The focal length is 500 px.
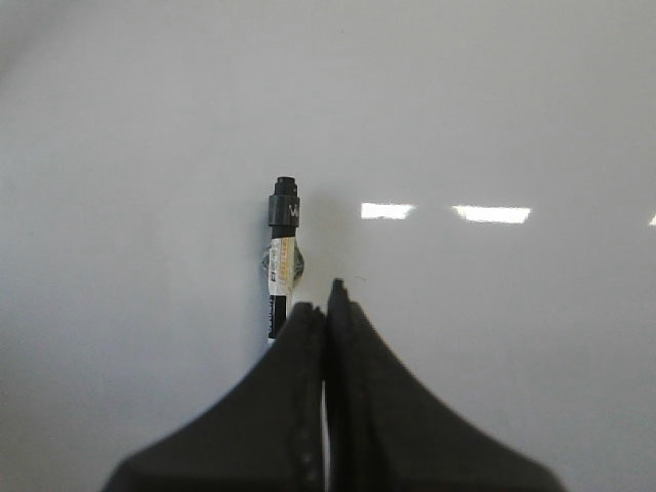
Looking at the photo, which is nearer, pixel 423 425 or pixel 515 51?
pixel 423 425

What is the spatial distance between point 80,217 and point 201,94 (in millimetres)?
124

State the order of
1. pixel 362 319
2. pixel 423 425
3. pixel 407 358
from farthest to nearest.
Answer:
pixel 407 358
pixel 362 319
pixel 423 425

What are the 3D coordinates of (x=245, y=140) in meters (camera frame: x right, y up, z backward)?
(-0.061, 0.060, -0.369)

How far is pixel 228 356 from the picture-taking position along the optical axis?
0.358 m

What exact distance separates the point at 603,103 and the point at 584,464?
25.7 cm

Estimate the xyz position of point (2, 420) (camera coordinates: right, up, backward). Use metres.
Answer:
(-0.231, -0.140, -0.357)

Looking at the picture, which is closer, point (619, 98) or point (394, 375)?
point (394, 375)

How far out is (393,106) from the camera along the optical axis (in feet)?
1.221

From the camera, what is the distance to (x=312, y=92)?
1.224 ft

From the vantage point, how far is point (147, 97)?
37.2cm

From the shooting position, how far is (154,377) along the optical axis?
0.357 meters

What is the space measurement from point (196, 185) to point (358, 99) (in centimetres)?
13.4

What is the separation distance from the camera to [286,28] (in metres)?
0.378

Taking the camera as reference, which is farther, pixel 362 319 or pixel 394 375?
pixel 362 319

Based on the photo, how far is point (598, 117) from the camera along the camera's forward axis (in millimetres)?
369

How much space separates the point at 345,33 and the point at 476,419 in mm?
295

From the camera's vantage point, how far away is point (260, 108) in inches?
14.63

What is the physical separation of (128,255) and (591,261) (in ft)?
1.085

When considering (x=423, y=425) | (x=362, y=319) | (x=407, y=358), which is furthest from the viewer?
(x=407, y=358)

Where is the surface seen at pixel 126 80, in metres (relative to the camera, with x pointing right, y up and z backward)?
(-0.149, 0.105, -0.373)

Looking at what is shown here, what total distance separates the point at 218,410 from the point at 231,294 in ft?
0.966

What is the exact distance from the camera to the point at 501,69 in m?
0.374
